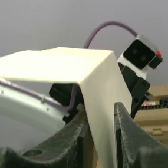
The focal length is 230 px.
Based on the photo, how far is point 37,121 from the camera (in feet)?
1.538

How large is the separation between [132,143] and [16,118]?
43.2cm

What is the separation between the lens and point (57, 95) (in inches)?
17.23

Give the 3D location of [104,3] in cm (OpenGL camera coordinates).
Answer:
(7.3, 28.6, -80.7)

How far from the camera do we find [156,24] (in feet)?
2.837

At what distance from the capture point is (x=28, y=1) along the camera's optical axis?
30.28 inches

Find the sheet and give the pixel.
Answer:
[101, 87]

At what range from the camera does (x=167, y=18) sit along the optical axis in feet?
2.830

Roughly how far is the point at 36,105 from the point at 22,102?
2.9cm

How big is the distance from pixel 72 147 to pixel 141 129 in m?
0.031

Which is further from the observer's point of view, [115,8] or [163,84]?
[163,84]

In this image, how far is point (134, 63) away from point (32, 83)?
58.1 centimetres

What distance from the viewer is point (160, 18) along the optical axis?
33.74 inches

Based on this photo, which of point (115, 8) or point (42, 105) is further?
point (115, 8)

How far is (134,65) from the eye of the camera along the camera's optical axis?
0.366m

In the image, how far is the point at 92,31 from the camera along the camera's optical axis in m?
0.837

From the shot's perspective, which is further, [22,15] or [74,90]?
[22,15]

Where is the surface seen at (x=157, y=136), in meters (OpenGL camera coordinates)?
(0.028, -0.020, -0.086)
